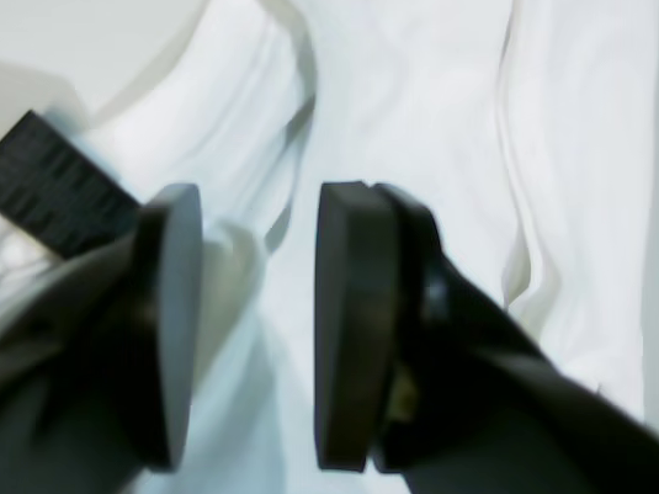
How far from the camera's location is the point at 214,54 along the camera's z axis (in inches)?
6.55

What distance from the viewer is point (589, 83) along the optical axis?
264 mm

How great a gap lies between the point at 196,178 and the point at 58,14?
0.048m

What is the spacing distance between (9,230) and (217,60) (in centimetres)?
6.5

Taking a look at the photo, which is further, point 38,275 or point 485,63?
point 485,63

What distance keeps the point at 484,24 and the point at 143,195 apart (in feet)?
0.439

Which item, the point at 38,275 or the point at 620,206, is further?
the point at 620,206

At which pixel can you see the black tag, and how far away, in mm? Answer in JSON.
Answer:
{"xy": [53, 185], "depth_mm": 141}

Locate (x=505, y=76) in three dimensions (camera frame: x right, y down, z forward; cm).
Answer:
(6.0, -5.9, 23.7)

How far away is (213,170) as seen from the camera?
0.550 ft

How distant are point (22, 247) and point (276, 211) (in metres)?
0.067

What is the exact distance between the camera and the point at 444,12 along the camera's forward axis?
214 millimetres

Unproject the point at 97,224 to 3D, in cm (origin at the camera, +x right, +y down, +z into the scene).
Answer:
(-5.2, -0.5, 14.7)

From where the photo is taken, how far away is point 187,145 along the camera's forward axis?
163mm

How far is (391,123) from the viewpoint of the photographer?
207 millimetres

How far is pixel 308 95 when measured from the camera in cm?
18.3

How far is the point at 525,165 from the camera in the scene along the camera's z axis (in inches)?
9.83
